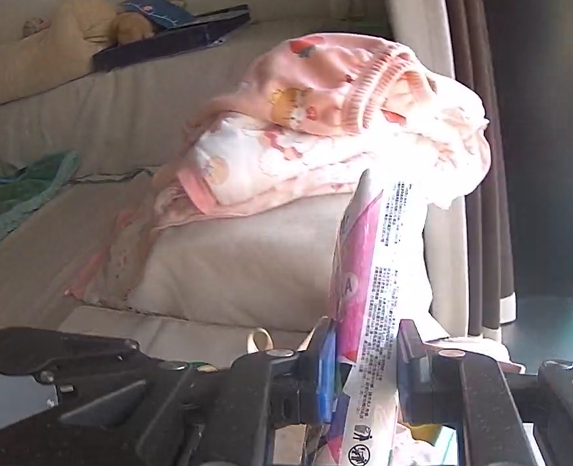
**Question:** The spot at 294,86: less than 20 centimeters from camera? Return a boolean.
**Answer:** false

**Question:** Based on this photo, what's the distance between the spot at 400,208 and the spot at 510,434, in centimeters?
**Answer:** 8 centimeters

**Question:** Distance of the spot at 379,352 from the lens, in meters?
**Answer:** 0.12 meters

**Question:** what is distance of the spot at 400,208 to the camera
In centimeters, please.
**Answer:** 13 centimeters

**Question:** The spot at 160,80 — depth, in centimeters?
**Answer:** 110 centimeters

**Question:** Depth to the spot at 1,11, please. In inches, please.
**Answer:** 54 inches

